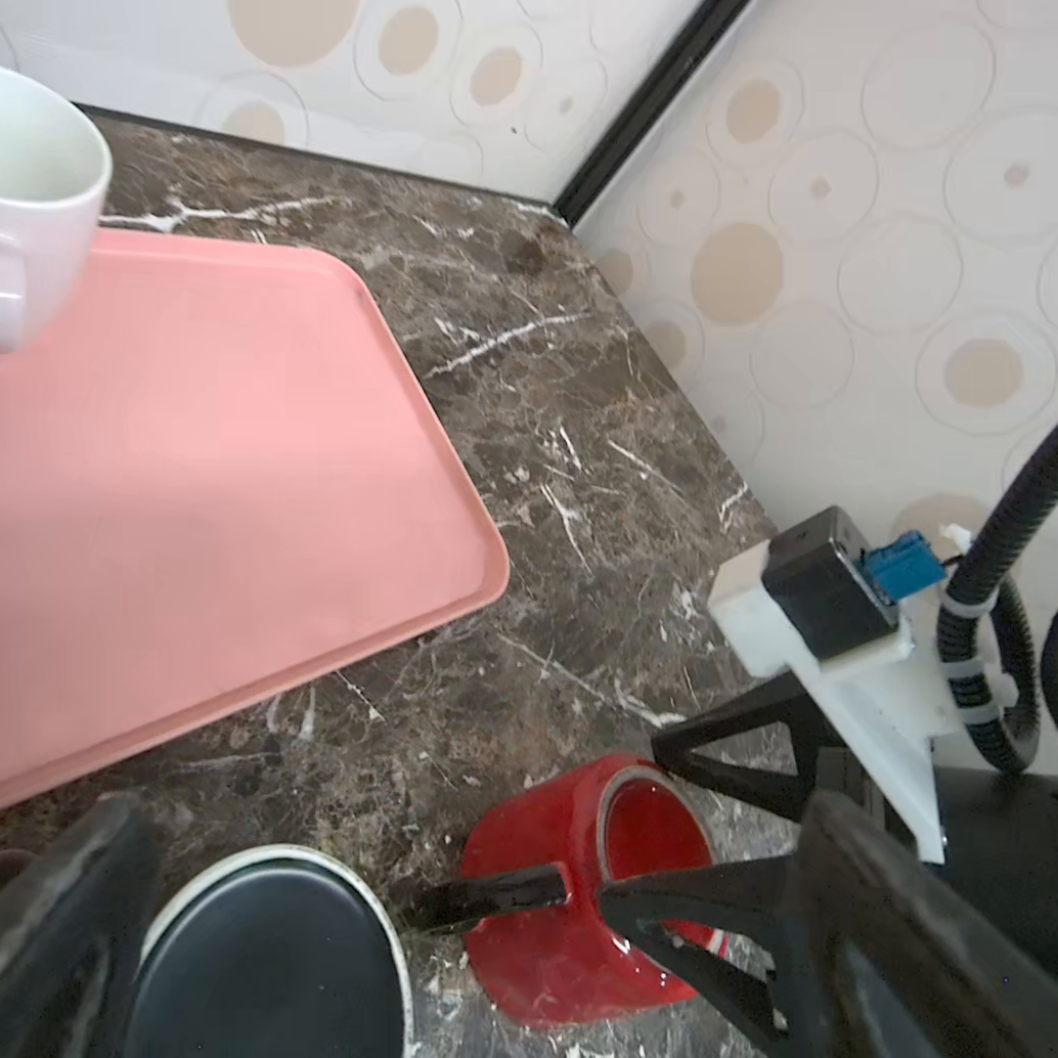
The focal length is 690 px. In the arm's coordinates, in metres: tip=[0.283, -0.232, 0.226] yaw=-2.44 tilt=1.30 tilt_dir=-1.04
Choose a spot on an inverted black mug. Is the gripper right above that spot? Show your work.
Inverted black mug: pixel (276, 949)
Spot straight below the gripper: (211, 982)
Gap right in the image: about 0.016 m
Gap up in the image: about 0.008 m
Image right, in the arm's axes = (cos(yaw), sin(yaw)) = (cos(-2.44), sin(-2.44)) = (-0.764, -0.645)
Image up, in the arm's axes = (-sin(yaw), cos(yaw)) = (0.645, -0.764)
Move = gap right * image right + gap up * image up = 0.016 * (-0.764, -0.645) + 0.008 * (0.645, -0.764) = (-0.007, -0.016) m
Target = tip + move = (0.283, -0.232) + (-0.007, -0.016) = (0.276, -0.248) m
Length of the move = sqrt((-0.007)^2 + (-0.016)^2) = 0.017 m
Lined up (within 0.02 m)? 0.017 < 0.02, so yes
